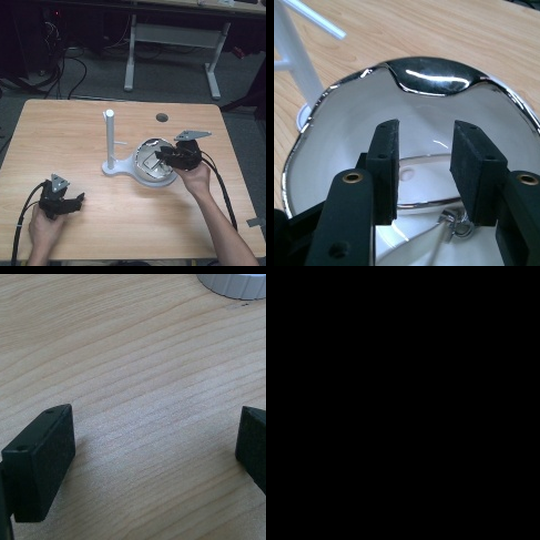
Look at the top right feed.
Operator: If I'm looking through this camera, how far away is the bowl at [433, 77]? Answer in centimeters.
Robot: The distance from the camera to the bowl at [433, 77] is 11.2 cm.
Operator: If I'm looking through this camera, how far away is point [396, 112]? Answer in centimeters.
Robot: The distance from the camera to point [396, 112] is 16.7 cm.
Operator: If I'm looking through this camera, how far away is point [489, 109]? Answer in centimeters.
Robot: The distance from the camera to point [489, 109] is 12.5 cm.
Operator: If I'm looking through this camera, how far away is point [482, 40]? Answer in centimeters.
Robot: The distance from the camera to point [482, 40] is 31.2 cm.
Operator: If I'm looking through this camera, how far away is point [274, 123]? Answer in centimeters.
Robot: The distance from the camera to point [274, 123] is 26.3 cm.
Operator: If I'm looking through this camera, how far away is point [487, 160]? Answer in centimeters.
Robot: The distance from the camera to point [487, 160] is 7.4 cm.
